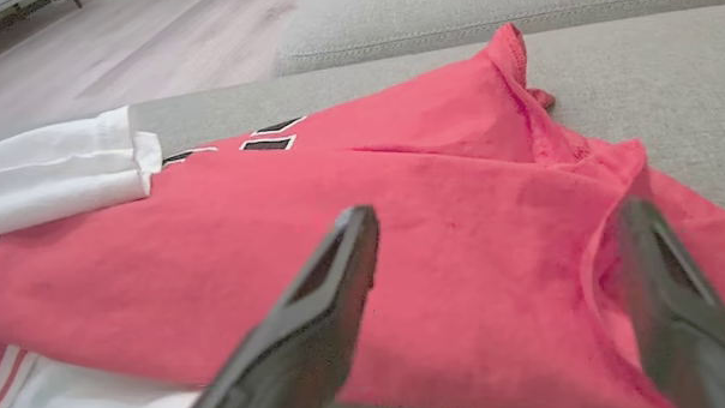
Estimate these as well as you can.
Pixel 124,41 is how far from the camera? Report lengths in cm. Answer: approx. 230.6 cm
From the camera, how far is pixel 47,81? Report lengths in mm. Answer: approx. 2141 mm
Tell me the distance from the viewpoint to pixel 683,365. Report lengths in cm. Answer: approx. 7.2 cm
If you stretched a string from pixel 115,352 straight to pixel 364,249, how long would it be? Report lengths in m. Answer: approx. 0.150 m
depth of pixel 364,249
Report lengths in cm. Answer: approx. 10.1 cm
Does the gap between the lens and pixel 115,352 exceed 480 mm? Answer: no
